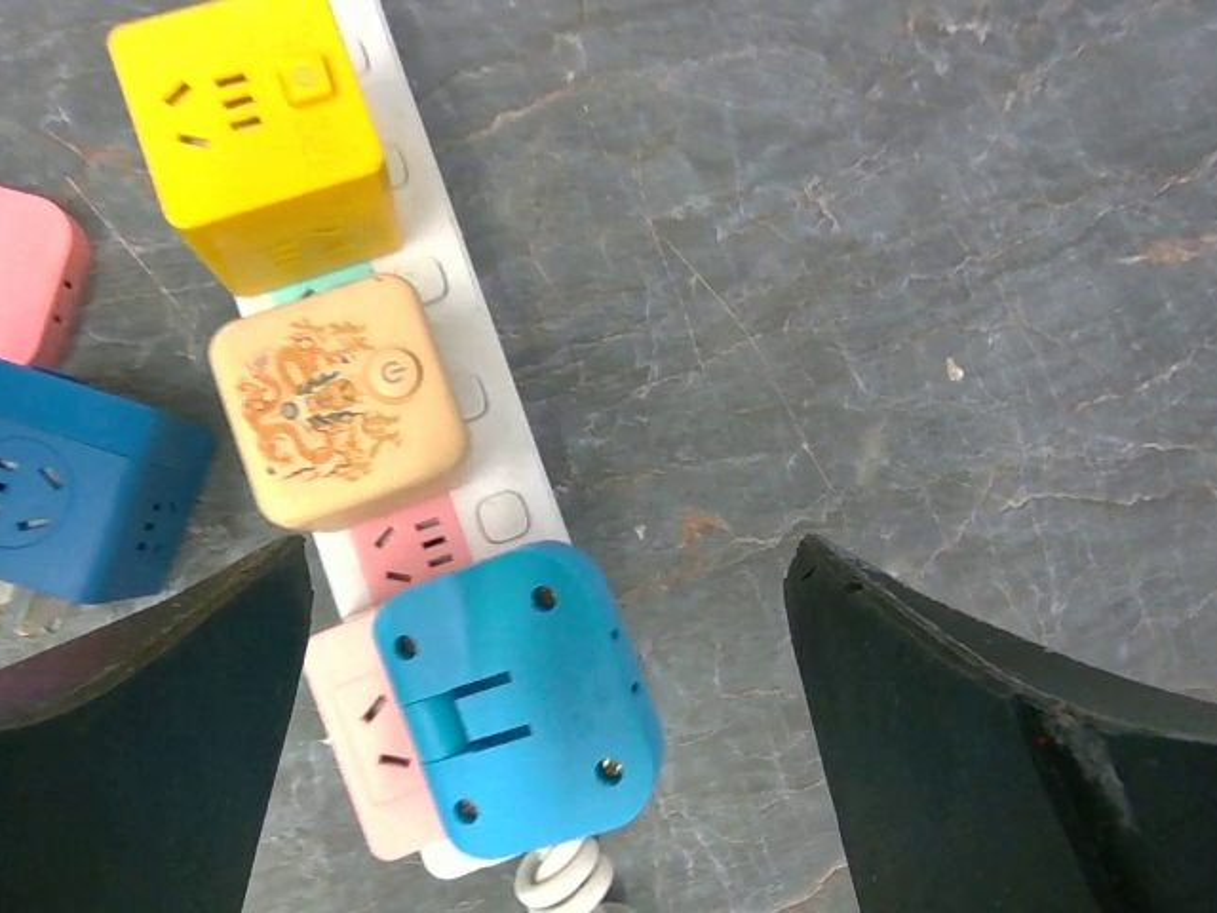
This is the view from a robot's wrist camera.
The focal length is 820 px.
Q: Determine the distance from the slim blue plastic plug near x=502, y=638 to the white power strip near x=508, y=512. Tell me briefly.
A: It comes to 88 millimetres.
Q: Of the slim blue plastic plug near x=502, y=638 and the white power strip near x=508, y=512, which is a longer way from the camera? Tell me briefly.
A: The more distant is the white power strip.
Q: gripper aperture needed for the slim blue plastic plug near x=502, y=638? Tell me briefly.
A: Roughly 55 millimetres.
